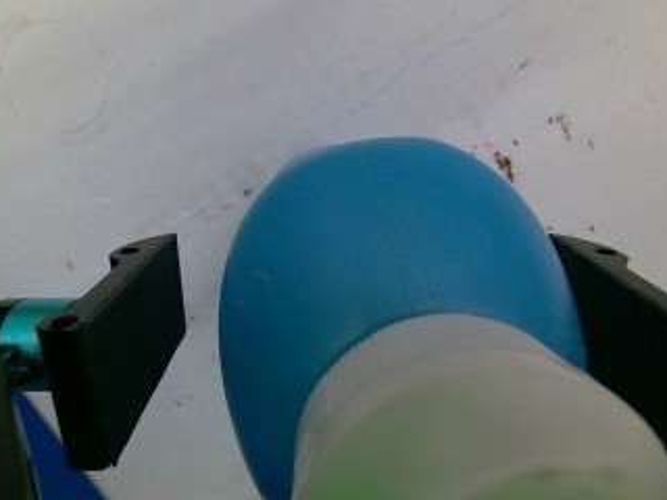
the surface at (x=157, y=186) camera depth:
20.9 cm
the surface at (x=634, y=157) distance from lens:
22.2 cm
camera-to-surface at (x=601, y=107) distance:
21.7 cm
